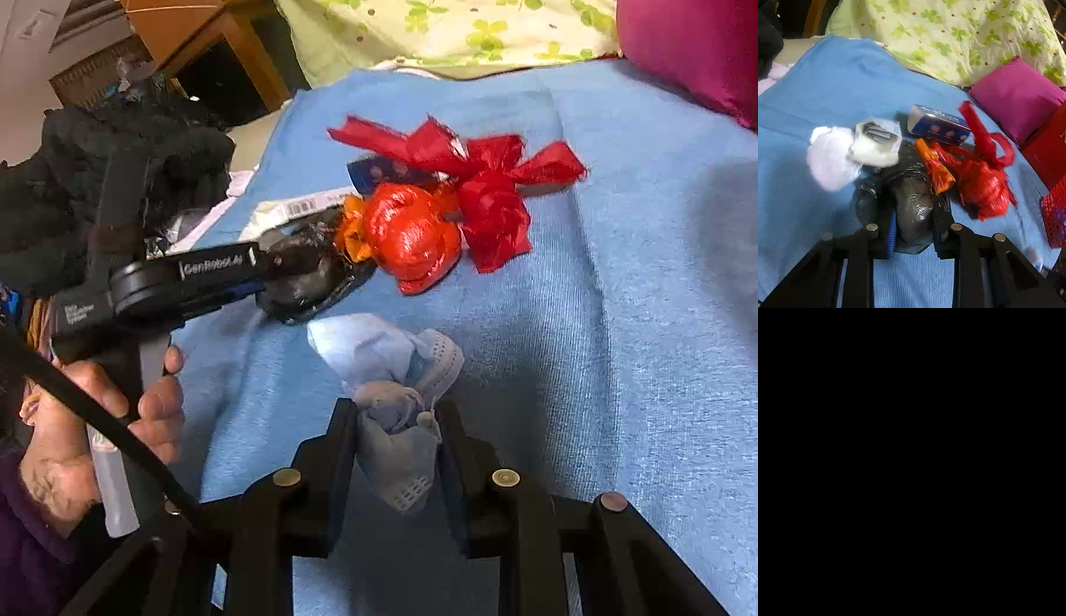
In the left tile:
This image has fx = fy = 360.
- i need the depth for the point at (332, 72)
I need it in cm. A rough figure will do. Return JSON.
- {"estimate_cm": 93}
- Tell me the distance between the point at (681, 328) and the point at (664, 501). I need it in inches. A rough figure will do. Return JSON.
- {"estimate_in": 3}
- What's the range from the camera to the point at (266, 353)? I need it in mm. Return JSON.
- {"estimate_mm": 251}
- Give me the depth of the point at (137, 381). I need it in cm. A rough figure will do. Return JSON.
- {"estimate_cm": 15}
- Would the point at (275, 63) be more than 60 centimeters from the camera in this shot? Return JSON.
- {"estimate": true}
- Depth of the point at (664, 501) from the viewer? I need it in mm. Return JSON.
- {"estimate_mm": 87}
